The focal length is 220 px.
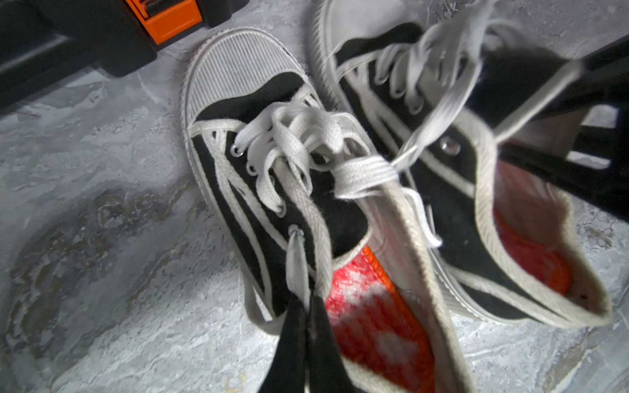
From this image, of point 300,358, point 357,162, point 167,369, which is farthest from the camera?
point 167,369

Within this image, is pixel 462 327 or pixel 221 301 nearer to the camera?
pixel 221 301

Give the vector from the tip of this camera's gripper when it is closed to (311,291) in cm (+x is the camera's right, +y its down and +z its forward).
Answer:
(0.1, -0.8, 0.0)

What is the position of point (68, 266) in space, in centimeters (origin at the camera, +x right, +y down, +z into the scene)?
(-15.6, 4.9, 14.2)

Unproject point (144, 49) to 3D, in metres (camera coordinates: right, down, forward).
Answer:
(-0.111, -0.086, 0.148)

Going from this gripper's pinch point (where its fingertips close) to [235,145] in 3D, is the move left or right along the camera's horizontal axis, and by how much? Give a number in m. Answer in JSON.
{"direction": "left", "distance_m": 0.045}

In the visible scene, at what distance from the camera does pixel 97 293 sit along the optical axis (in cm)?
14.3

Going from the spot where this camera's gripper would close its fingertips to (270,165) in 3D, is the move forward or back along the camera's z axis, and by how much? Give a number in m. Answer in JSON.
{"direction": "forward", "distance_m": 0.018}

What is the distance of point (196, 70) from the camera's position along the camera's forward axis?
0.484ft

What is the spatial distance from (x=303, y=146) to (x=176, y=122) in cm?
11.3

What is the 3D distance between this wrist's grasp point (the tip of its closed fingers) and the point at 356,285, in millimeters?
32

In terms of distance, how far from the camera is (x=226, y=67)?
0.501 ft

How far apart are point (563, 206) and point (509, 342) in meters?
0.13

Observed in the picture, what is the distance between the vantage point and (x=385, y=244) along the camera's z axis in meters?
0.11

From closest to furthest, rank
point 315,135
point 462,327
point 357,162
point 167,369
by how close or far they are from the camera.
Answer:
point 357,162 < point 315,135 < point 167,369 < point 462,327

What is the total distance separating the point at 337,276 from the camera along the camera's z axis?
0.12 meters

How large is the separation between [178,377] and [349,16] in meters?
0.27

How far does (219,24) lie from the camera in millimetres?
176

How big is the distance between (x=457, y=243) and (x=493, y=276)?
0.02 metres

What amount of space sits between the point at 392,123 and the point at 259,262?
11.1cm

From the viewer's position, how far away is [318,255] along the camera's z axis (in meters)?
0.10

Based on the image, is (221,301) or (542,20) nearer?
(221,301)

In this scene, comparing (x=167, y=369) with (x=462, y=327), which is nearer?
(x=167, y=369)

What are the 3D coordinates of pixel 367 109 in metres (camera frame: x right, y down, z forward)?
(0.040, -0.049, 0.152)

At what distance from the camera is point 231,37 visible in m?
0.16

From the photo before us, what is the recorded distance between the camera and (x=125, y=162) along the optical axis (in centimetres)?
15.5
